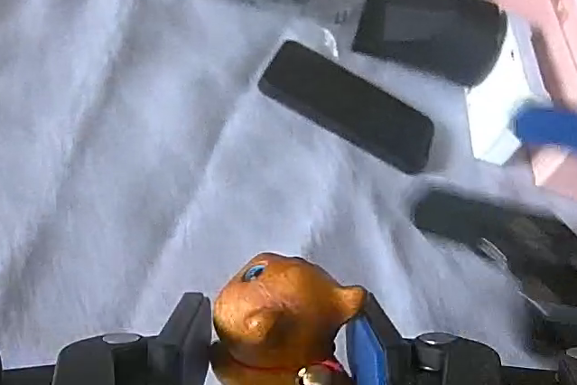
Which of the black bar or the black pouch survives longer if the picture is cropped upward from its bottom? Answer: the black pouch
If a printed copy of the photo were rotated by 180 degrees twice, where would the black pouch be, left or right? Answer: right
